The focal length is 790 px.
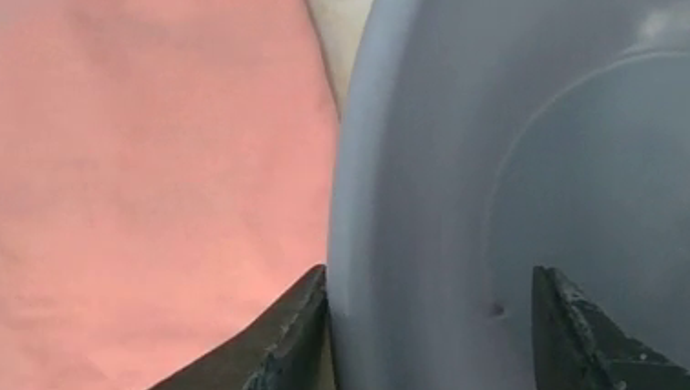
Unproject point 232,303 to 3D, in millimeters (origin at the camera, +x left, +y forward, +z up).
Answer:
(52, 381, -51)

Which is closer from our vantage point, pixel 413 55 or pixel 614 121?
pixel 413 55

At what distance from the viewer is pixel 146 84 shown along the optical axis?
1.280 ft

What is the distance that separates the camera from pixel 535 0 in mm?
161

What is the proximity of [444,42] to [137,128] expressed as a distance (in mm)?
275

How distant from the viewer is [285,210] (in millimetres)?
379

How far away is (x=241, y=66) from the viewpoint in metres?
0.389

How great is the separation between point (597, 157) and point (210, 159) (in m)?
0.228

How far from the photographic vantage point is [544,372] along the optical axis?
0.117 meters

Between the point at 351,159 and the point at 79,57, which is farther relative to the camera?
the point at 79,57

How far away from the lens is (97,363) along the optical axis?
0.391 metres

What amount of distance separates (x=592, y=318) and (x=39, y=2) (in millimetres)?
361

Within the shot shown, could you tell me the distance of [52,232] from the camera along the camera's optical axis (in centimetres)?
39.3

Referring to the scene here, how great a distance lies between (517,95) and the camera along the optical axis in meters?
0.177

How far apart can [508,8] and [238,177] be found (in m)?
0.244

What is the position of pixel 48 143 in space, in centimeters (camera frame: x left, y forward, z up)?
(13.9, 39.2, 2.5)

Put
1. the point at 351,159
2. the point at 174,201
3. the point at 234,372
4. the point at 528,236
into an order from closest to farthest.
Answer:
the point at 234,372 → the point at 351,159 → the point at 528,236 → the point at 174,201

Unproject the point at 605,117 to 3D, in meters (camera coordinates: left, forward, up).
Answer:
(-0.066, 0.195, 0.020)

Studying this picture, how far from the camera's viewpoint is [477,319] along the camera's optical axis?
16.7 cm

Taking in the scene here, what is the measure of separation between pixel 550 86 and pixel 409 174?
6.4cm

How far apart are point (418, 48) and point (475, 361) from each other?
6.7 cm

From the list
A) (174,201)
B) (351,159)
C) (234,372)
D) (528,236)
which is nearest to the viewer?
(234,372)

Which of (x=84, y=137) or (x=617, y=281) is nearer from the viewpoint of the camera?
(x=617, y=281)
